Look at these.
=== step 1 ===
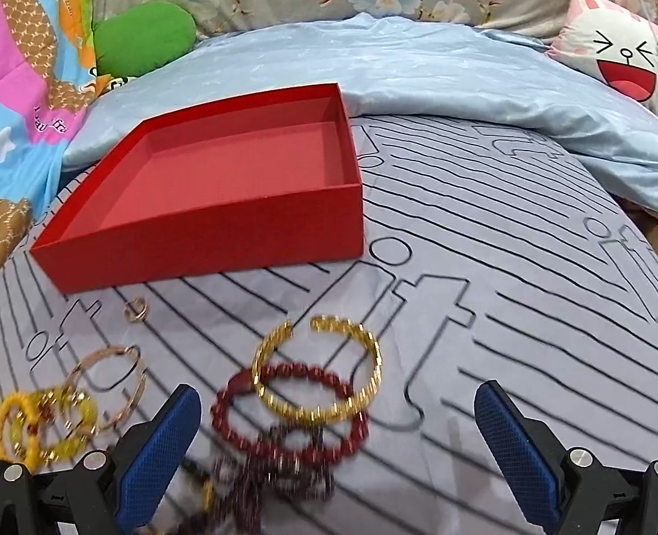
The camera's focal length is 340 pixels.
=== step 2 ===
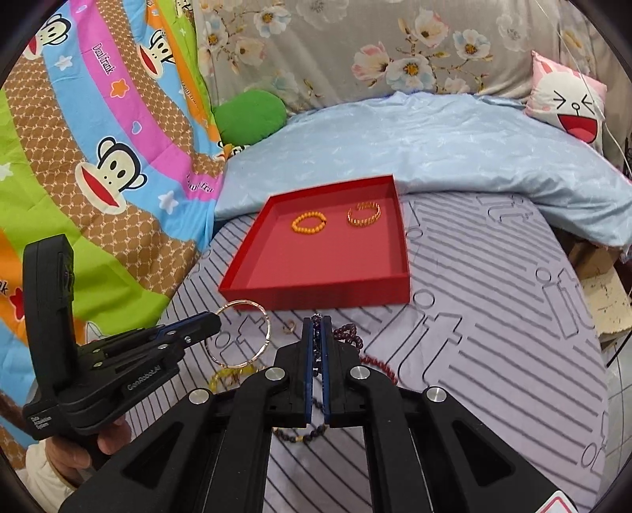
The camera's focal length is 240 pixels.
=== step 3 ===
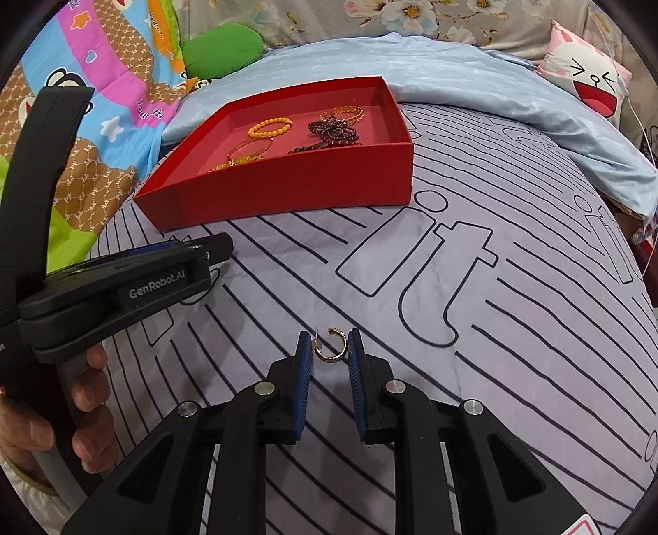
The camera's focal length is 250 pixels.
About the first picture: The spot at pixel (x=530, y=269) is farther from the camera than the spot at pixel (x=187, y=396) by 8.4cm.
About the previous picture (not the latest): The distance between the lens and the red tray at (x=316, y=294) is 27.3cm.
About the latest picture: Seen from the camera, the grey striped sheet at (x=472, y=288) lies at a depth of 13.1cm.
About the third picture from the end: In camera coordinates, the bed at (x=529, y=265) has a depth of 18.8cm.
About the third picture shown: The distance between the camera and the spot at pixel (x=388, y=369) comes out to 9.2cm.
